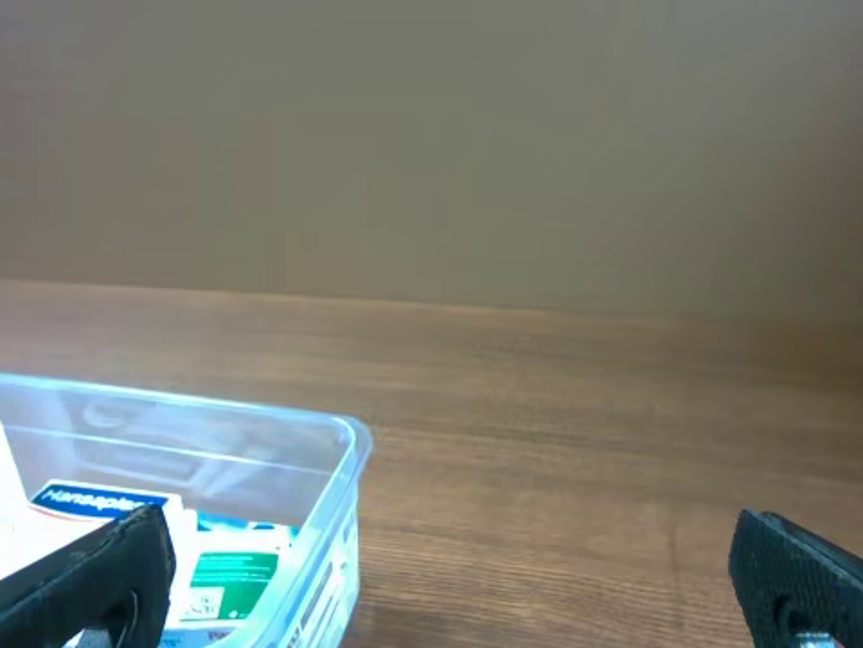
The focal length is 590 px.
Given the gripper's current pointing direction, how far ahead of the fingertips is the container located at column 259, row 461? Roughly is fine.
0.17 meters
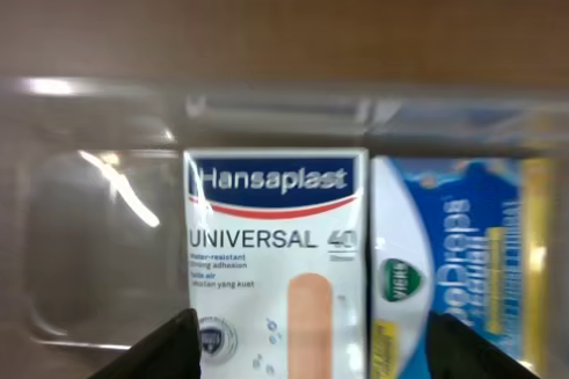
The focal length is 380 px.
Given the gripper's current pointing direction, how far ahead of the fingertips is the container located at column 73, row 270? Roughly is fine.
0.10 meters
